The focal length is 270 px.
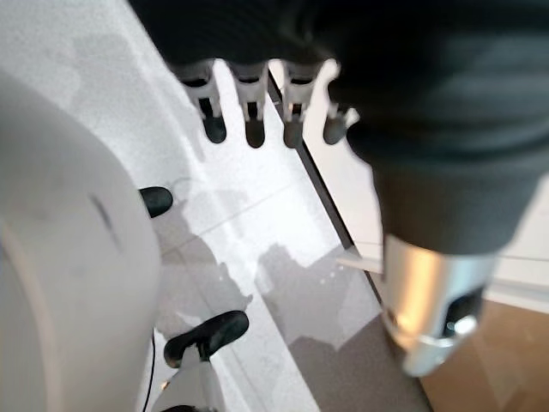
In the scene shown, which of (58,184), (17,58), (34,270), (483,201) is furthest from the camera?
(17,58)

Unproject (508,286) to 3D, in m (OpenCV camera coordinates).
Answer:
(0.327, 0.094, 0.388)

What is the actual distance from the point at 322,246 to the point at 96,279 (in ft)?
2.343

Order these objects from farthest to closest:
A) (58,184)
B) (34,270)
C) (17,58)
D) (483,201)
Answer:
(17,58) → (58,184) → (34,270) → (483,201)

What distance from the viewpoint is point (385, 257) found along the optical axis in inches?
4.32

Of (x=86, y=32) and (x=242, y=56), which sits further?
(x=86, y=32)

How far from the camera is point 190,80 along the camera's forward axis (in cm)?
11.9

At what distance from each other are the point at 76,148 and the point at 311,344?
758 mm

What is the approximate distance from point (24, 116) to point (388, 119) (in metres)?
0.197

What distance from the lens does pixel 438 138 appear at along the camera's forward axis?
6.4 cm

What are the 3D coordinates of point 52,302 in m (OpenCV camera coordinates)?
(-0.107, 0.038, 0.126)

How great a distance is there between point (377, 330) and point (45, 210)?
943 mm

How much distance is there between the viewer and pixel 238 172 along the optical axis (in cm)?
73.1

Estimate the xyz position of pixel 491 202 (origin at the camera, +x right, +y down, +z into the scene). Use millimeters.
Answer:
(56, -5, 72)

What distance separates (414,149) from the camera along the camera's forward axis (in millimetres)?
68

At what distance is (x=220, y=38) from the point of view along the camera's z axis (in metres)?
0.071

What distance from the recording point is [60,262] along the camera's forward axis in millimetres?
134

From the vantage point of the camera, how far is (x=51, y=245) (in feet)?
0.436

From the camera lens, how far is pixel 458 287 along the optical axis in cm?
9.6

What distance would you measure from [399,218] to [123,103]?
2.440ft

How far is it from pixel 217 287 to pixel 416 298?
62.9cm

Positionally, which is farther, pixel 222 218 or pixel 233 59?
pixel 222 218
